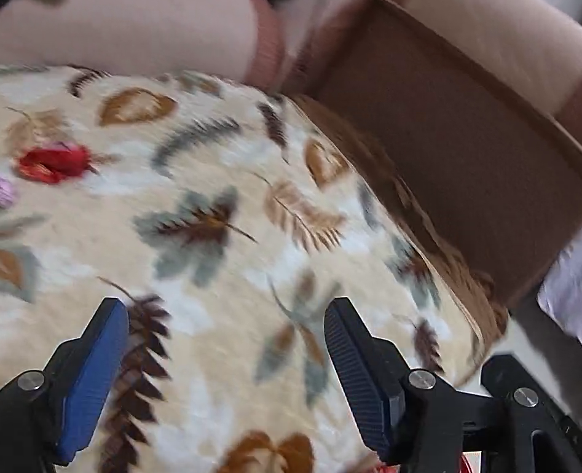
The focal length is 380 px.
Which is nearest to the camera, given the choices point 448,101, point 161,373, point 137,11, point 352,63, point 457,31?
point 161,373

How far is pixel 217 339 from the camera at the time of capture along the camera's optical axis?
1.114 feet

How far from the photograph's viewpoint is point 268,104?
0.789 meters

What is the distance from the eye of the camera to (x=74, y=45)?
1.729 ft

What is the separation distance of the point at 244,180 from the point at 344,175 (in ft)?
0.785

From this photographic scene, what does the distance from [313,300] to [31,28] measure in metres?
0.626

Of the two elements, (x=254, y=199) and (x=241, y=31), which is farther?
(x=241, y=31)

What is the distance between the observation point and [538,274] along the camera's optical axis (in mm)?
598

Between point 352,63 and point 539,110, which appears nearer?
point 539,110

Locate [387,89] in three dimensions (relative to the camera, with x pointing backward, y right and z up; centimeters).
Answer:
(-81.7, 23.5, 33.4)

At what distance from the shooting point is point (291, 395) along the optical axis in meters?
0.337

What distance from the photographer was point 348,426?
1.146 feet

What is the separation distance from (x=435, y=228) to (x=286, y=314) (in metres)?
0.453

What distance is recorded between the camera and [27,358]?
22.8 cm

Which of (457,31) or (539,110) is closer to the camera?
(539,110)

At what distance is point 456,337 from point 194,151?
485 millimetres

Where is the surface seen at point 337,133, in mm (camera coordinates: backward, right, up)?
(-826, 109, 228)

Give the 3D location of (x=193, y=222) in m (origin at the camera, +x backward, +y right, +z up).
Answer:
(-0.434, -0.114, 0.017)

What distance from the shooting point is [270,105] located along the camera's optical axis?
2.578ft

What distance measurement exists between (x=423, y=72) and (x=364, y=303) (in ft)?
1.832

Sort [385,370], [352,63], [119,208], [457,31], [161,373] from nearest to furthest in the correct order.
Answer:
[385,370] < [161,373] < [119,208] < [457,31] < [352,63]

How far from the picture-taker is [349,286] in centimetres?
48.2

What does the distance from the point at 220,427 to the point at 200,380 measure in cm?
4.5
